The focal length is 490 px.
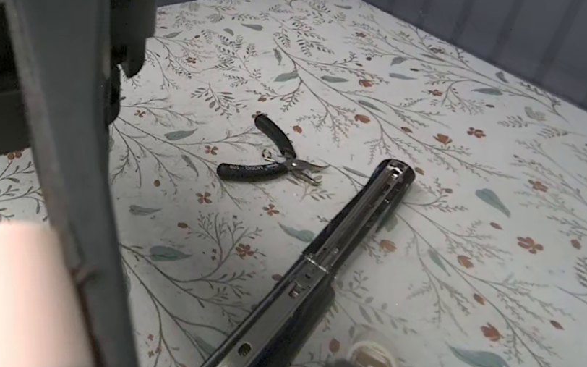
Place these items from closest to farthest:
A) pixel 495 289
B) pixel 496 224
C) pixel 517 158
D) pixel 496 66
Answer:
pixel 495 289
pixel 496 224
pixel 517 158
pixel 496 66

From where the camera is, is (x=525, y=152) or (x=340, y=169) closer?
(x=340, y=169)

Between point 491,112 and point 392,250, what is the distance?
0.845 feet

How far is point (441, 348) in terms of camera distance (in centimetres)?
36.4

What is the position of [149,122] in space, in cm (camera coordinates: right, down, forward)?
(-14.3, -5.5, 46.7)

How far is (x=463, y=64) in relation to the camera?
0.685m

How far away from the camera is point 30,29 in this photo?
0.196 ft

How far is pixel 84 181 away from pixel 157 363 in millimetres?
270

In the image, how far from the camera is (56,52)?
6.0 cm

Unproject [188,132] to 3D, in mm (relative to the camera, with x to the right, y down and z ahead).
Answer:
(-103, -46, 470)

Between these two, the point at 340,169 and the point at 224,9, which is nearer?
the point at 340,169

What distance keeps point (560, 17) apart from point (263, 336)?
1.822 ft

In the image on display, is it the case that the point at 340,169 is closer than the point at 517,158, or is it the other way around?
the point at 340,169

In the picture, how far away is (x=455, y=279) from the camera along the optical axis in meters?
0.412

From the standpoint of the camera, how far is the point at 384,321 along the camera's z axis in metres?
0.369

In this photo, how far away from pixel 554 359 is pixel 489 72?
378 mm

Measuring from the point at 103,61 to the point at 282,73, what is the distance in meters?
0.539

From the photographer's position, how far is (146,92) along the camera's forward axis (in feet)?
1.662

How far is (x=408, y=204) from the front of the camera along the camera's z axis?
46.1 cm

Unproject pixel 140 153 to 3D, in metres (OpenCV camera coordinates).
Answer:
(-0.140, -0.025, 0.433)

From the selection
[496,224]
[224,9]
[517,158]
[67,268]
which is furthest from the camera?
[224,9]

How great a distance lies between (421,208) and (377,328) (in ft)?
0.424

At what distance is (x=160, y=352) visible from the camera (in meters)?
0.304
